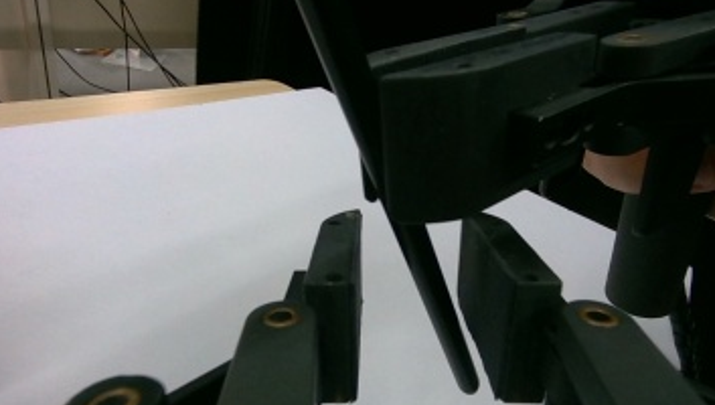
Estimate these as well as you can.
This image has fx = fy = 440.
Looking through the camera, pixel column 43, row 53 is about 1393 mm away.
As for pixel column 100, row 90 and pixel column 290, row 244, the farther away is pixel column 100, row 90.
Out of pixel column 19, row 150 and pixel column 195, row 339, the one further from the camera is pixel column 19, row 150.
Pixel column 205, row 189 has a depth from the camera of 354 mm.
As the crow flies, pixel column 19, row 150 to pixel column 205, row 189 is 138 mm.
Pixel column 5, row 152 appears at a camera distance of 335 mm.
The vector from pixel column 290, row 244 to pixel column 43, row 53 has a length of 1488 mm.
